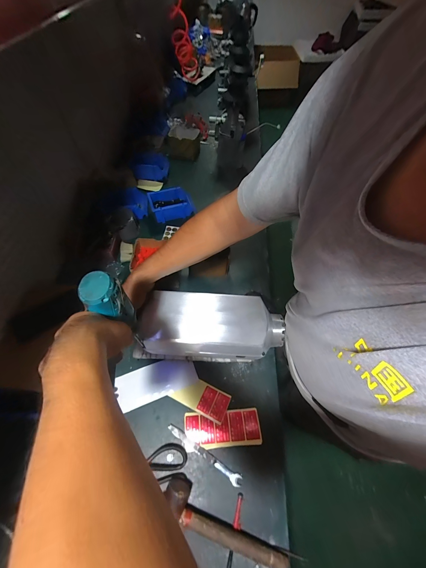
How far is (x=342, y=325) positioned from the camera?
0.224 m

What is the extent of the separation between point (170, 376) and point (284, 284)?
1.850 ft

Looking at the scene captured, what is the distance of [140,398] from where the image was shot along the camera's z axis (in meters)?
0.616

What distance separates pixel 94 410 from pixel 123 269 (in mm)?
746

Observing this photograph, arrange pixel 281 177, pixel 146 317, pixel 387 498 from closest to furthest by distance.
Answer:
pixel 281 177 → pixel 146 317 → pixel 387 498

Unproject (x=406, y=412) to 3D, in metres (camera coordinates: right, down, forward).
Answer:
(0.135, 0.090, 0.159)

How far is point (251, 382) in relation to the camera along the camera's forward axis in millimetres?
645

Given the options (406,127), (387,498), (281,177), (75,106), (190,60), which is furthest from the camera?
(190,60)

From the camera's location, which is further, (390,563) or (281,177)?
(390,563)

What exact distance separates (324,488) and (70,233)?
1.549 metres

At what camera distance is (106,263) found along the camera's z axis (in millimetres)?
841

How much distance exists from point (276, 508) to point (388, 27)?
0.774 m

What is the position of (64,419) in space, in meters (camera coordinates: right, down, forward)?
(-0.094, 0.086, 0.145)

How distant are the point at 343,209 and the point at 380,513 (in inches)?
58.23

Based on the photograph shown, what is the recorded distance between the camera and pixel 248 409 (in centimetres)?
60.5

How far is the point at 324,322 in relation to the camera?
0.254 m

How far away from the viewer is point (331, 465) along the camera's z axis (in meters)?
1.104

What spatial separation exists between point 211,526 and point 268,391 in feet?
0.991

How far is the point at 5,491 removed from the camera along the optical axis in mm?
543

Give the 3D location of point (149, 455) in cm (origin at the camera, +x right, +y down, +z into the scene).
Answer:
(-15.4, 41.4, 55.4)

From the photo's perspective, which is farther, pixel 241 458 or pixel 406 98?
pixel 241 458

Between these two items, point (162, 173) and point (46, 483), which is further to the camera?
point (162, 173)

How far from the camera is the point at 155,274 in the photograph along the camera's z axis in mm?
490
